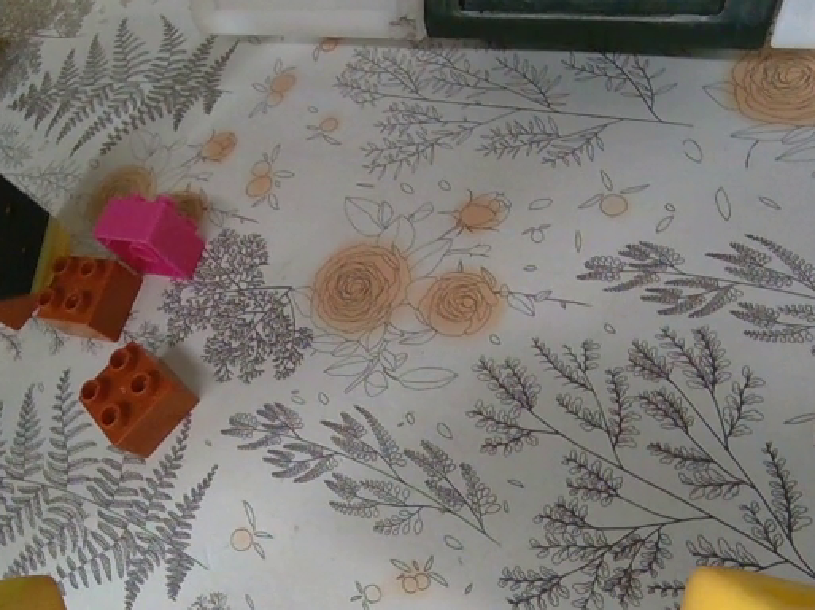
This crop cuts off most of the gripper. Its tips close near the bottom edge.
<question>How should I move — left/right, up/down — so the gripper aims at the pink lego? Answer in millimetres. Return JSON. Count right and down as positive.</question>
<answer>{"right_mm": -89, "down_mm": -16}</answer>
